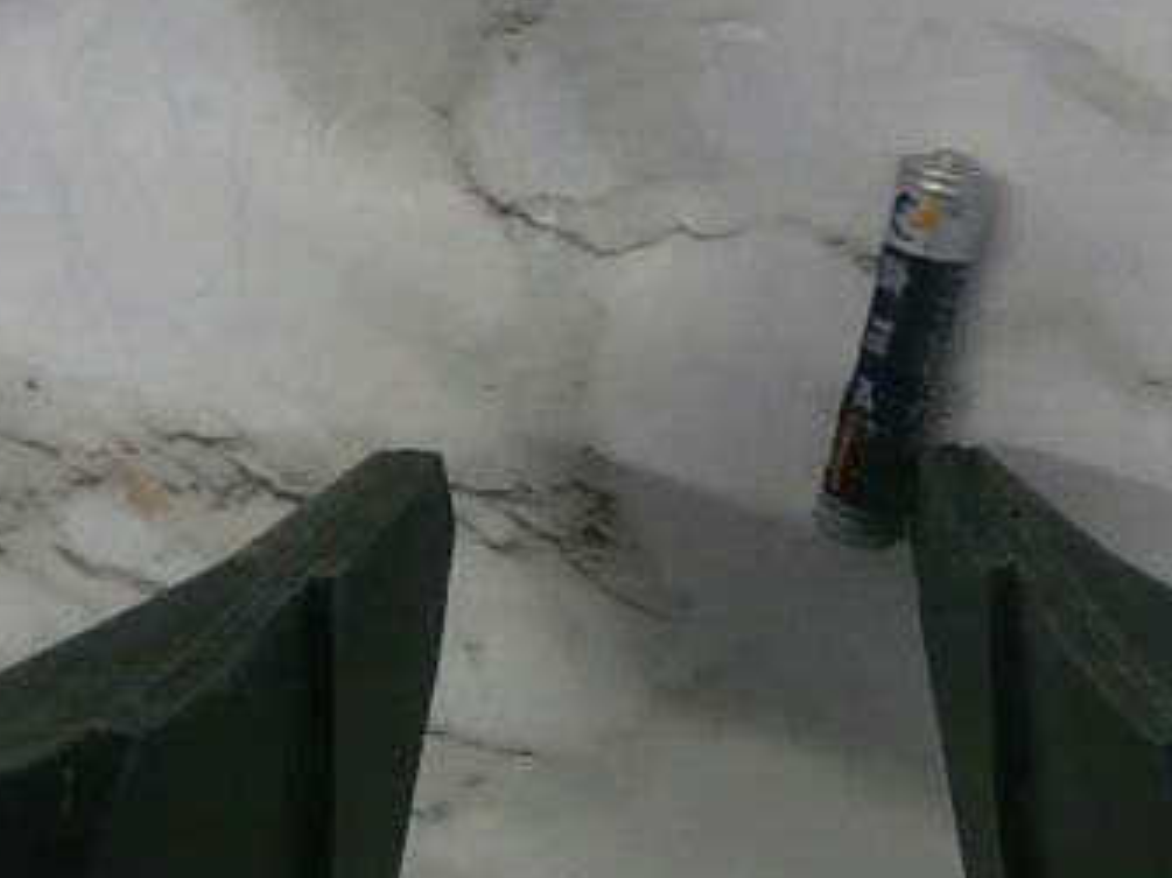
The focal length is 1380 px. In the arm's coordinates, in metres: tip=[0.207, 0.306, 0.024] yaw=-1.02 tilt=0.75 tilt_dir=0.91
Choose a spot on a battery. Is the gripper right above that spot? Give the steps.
Battery: at (942, 201)
Spot straight below the gripper: (715, 456)
Error right in the picture ≈ 0.027 m
Error up in the picture ≈ 0.030 m
Picture right, in the arm's axes = (cos(yaw), sin(yaw)) = (cos(-1.02), sin(-1.02)) = (0.523, -0.852)
Picture up, in the arm's axes = (-sin(yaw), cos(yaw)) = (0.852, 0.523)
Move = error right × picture right + error up × picture up = 0.027 × (0.523, -0.852) + 0.030 × (0.852, 0.523) = (0.040, -0.007) m
New position = tip + move = (0.207, 0.306) + (0.040, -0.007) = (0.247, 0.299) m
Distance to move = √(0.040² + (-0.007)²) = 0.041 m
Lined up (within 0.02 m)? 0.041 ≥ 0.02, so no
